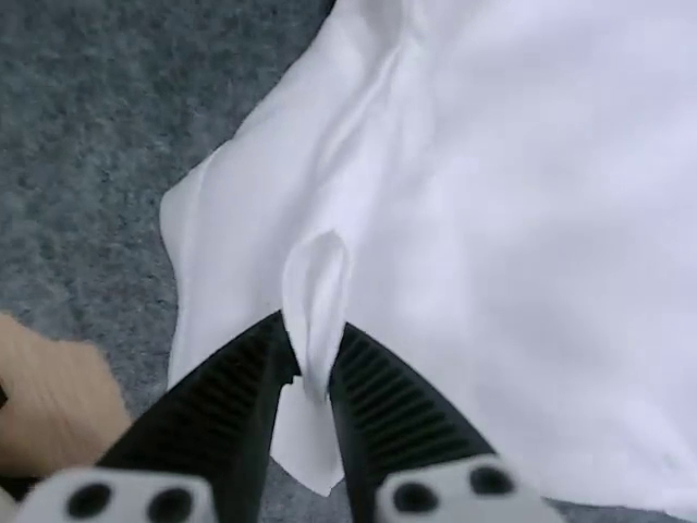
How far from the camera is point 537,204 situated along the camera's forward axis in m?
0.13

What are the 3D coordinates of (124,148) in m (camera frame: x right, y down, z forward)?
(-0.056, -0.027, 0.127)

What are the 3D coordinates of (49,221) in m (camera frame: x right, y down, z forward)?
(-0.080, -0.009, 0.136)

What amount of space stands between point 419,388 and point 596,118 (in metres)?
0.08

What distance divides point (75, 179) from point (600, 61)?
13.5 cm

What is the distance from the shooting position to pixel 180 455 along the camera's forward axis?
8.2cm

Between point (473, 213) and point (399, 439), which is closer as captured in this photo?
point (399, 439)

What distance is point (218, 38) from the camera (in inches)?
4.55

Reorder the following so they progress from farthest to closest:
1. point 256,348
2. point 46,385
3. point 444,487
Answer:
point 46,385 → point 256,348 → point 444,487

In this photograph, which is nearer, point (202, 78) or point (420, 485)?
point (420, 485)

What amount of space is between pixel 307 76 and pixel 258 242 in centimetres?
4.5

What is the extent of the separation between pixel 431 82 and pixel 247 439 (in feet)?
0.29

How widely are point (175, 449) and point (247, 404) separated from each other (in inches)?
0.62

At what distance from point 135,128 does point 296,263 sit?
0.173 ft

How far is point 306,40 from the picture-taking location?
0.380 feet

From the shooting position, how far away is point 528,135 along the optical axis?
0.12 meters

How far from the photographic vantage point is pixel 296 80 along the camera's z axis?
11.9 centimetres

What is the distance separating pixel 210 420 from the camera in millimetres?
91

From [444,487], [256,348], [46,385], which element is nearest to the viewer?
[444,487]

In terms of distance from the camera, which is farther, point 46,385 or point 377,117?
point 46,385

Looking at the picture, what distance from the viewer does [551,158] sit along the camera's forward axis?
0.418 ft

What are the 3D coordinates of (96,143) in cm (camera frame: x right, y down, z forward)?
(-6.2, -2.8, 12.6)

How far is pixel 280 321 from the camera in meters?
0.12
